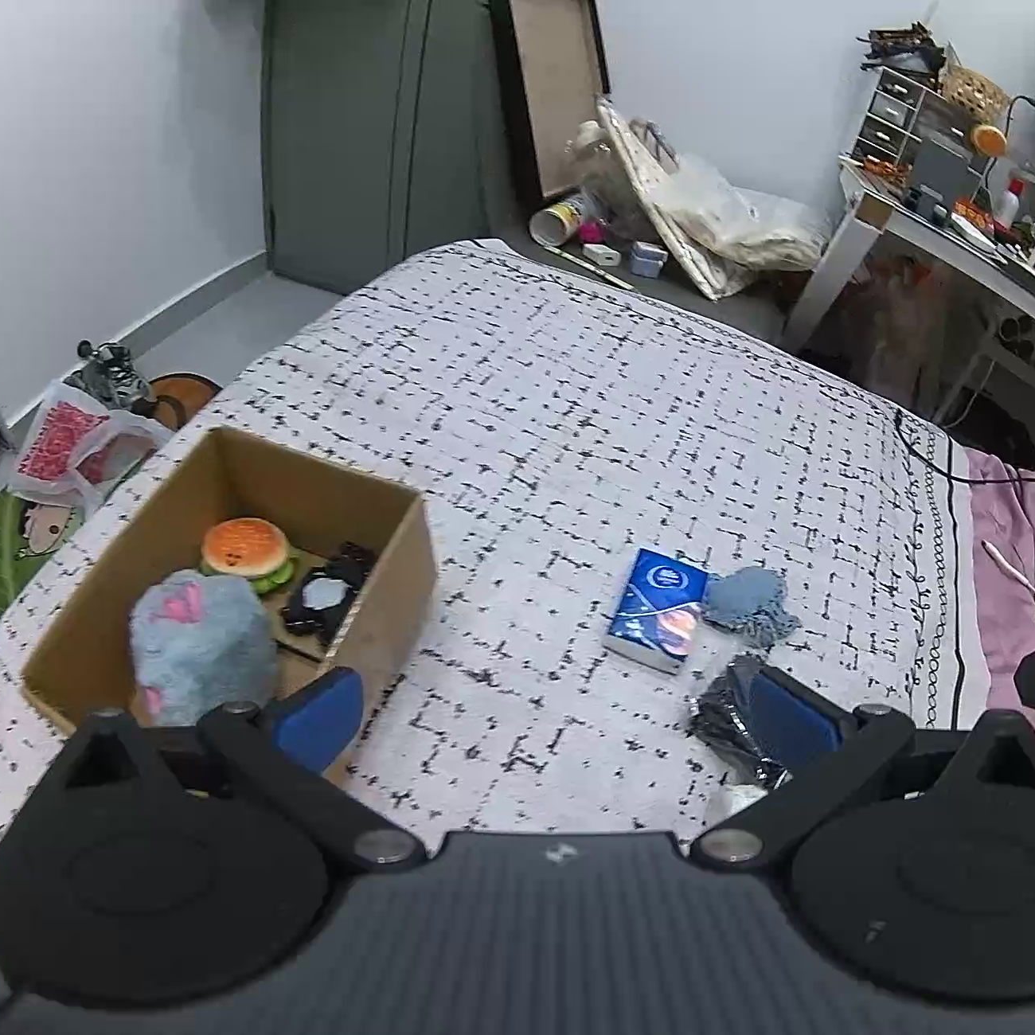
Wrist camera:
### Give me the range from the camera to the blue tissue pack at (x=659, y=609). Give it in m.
Approximately 0.358 meters.

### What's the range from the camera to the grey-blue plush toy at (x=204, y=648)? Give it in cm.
Approximately 25.4 centimeters.

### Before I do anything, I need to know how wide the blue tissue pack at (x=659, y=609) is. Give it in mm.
Approximately 51 millimeters.

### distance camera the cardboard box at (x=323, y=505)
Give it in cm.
Approximately 33.0 centimeters.

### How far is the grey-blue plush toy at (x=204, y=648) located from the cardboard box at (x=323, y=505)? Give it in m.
Approximately 0.112 meters.

